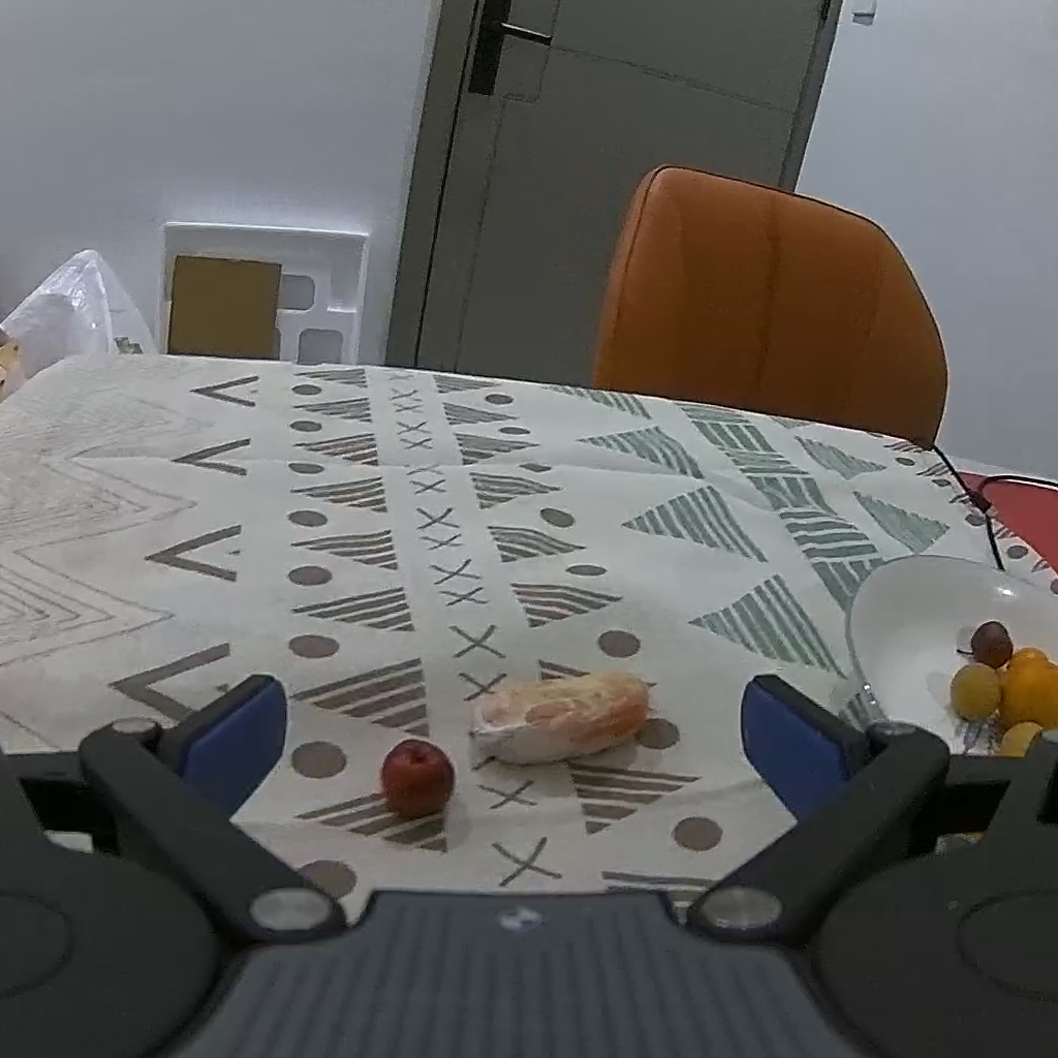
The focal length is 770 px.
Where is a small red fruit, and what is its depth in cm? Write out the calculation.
Pixel: (417, 776)
Endpoints: (379, 779), (455, 779)
Apparent size = 455 - 379 = 76 px
True size: about 2.4 cm
Depth = focal length * true size / apparent size = 770 * 2.4 / 76 = 24.3 cm
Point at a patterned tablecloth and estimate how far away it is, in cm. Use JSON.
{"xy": [361, 536], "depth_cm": 34.7}
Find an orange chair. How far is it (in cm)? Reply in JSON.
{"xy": [769, 309], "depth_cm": 81.8}
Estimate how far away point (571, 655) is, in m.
0.30
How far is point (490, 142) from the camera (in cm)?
150.7
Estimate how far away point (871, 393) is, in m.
0.84
